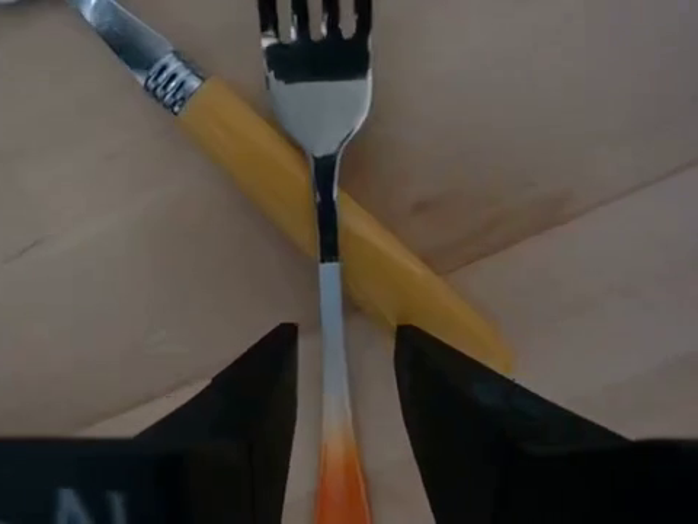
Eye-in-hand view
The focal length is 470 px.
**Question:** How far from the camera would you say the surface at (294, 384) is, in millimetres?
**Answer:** It's roughly 96 mm from the lens.

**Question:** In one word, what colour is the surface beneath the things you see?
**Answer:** Tan

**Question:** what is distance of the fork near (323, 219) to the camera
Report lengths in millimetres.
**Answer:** Around 101 mm.

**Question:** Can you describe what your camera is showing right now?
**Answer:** A fork lies across a yellow-handled utensil on a tan surface, with two dark gripper fingers reaching in from the bottom.

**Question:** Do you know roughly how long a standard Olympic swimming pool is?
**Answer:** An Olympic swimming pool is 50 metres long.

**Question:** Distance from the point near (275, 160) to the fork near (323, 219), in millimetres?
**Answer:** That's roughly 16 mm.

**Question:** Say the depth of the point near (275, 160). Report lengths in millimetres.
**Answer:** Its depth is about 99 mm.

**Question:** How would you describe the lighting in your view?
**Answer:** Dim and rather dark

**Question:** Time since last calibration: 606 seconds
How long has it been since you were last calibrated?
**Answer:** 606 seconds

